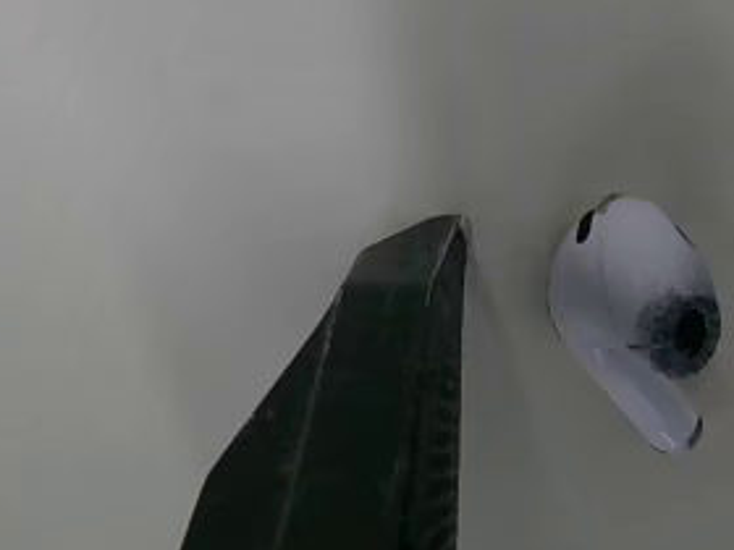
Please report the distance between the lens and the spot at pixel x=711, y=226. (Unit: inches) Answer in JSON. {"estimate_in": 3.9}
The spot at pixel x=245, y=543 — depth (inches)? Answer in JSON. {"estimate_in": 2.6}
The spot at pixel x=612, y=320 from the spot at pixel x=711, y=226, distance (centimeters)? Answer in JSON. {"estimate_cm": 1.6}
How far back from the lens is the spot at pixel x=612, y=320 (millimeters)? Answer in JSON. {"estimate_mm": 93}
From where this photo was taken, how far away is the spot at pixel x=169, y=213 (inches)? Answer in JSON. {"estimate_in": 4.0}
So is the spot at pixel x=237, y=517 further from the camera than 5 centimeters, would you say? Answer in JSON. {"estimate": true}
